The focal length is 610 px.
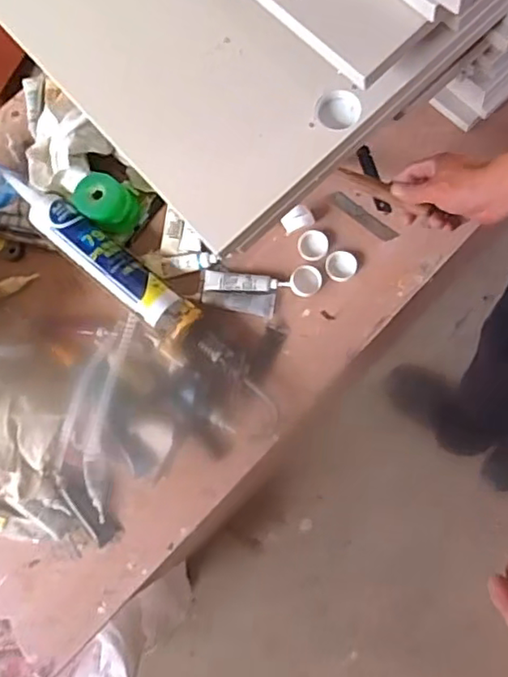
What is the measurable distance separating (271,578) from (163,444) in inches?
35.59

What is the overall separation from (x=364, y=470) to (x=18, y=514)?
0.908 metres

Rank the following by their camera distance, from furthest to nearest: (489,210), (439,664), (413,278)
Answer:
(439,664) > (413,278) > (489,210)

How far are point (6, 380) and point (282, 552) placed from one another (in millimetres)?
959

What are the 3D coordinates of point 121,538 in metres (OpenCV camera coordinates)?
(-0.144, 0.219, 0.777)

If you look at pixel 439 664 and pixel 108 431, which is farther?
pixel 439 664

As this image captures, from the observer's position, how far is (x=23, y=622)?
0.788 meters

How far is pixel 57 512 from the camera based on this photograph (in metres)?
0.778

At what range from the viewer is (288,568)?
5.077 ft

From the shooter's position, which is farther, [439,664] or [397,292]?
[439,664]

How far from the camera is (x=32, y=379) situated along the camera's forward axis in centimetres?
79.0

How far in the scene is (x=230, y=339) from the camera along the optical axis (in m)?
0.741

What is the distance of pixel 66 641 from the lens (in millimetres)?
777

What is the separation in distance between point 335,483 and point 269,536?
0.652 feet

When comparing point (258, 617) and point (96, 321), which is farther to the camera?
point (258, 617)

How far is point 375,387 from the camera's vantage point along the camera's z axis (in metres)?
1.499

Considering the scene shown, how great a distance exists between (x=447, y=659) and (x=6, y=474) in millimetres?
1137

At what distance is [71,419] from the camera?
785 millimetres

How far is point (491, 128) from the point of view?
71.9 cm

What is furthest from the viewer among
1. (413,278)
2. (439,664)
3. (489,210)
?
(439,664)

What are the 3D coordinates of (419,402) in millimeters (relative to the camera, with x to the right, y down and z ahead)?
(394, 139, 1436)

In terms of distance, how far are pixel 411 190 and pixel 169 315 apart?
320 millimetres

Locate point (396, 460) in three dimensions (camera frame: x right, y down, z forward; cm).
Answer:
(35.1, 27.8, 149.9)
